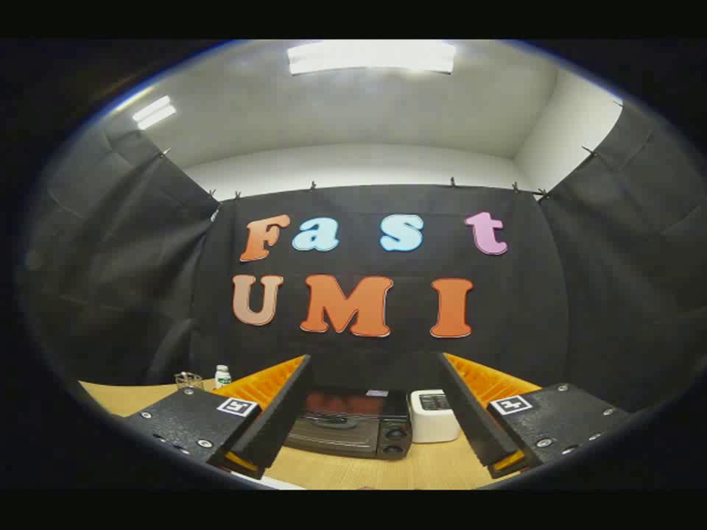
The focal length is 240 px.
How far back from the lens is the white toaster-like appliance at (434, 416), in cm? 40.6 centimetres.
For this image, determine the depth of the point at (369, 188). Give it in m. 1.179 metres.
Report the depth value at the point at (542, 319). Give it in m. 0.740 metres.
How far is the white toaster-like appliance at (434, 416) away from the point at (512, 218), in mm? 1058 millimetres.
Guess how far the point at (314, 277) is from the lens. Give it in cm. 101.1 centimetres.
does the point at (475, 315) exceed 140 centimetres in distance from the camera No.
